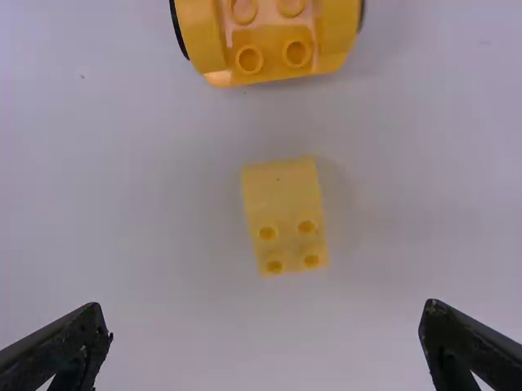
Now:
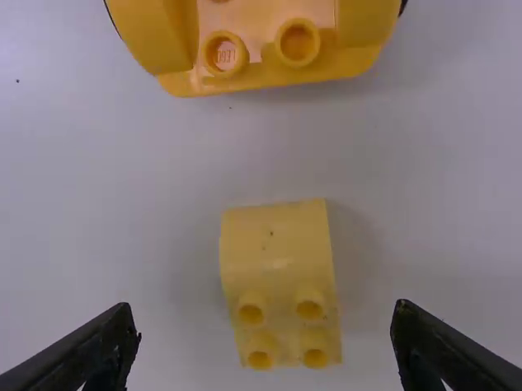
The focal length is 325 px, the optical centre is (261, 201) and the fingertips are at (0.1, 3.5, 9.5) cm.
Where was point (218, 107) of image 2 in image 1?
[237, 94]
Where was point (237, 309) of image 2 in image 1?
[257, 231]
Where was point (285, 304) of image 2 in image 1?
[290, 225]
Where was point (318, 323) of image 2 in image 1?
[313, 236]
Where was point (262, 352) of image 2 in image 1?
[276, 261]
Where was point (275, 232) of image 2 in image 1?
[280, 178]
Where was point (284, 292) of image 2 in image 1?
[289, 218]
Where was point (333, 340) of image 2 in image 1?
[323, 247]
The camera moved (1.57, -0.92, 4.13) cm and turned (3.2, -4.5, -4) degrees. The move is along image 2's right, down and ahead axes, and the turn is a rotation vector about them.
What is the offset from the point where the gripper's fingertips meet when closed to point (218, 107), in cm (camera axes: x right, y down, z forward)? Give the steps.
Match in image 1: (237, 94)
Lens distortion: small
With the camera's turn undone = (237, 94) rotated by (-3.2, 4.5, 4) degrees = (269, 113)
Disparity in x = 269 - 218 = 51 px
Pixels from centre = 269 - 261 = 8 px
Depth = (focal length * move right - pixels from centre * move ahead) / disparity = (325 * 1.57 - 8 * 4.13) / 51 = (510.25 - 33.04) / 51 = 477.21 / 51 = 9.4 cm
Right of the camera = (x - centre x) * depth / focal length = (218 - 261) * 9.4 / 325 = -1.2 cm
Down from the camera = (y - centre y) * depth / focal length = (107 - 201) * 9.4 / 325 = -2.7 cm
Offset = (right, down, depth) - fingertips = (-1.2, -2.7, 9.4) - (0.1, 3.5, 9.5) = (-1.3, -6.2, -0.1) cm
Would closing now pinch that exact spot? no
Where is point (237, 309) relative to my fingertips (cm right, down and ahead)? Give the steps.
Match in image 1: (257, 231)
Lens distortion: small
With the camera's turn undone = (257, 231) rotated by (-3.2, 4.5, 4) degrees = (280, 250)
Disparity in y = 250 - 309 = -59 px
Pixels from centre = 250 - 201 = 49 px
Depth = (focal length * move down - pixels from centre * move ahead) / disparity = (325 * (-0.92) - 49 * 4.13) / (-59) = (-299 - 202.37) / (-59) = -501.37 / (-59) = 8.5 cm
Right of the camera = (x - centre x) * depth / focal length = (237 - 261) * 8.5 / 325 = -0.6 cm
Down from the camera = (y - centre y) * depth / focal length = (309 - 201) * 8.5 / 325 = 2.8 cm
Offset = (right, down, depth) - fingertips = (-0.6, 2.8, 8.5) - (0.1, 3.5, 9.5) = (-0.7, -0.7, -1.0) cm
Would closing now pinch that exact spot? maybe
